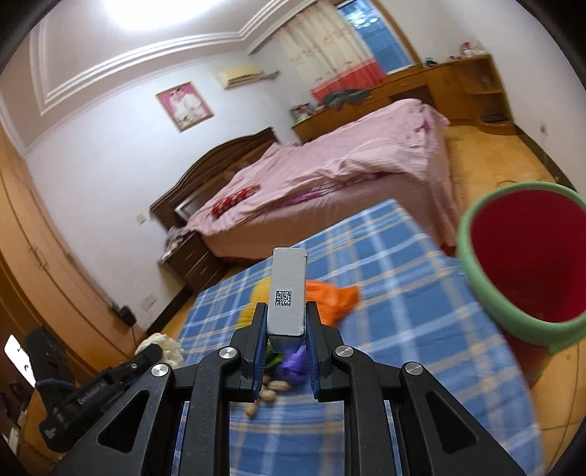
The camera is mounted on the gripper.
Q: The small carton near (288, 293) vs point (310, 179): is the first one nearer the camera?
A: Yep
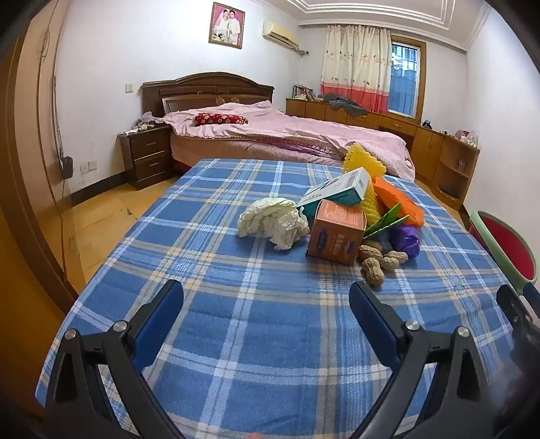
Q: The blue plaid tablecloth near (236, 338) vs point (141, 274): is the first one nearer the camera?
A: Yep
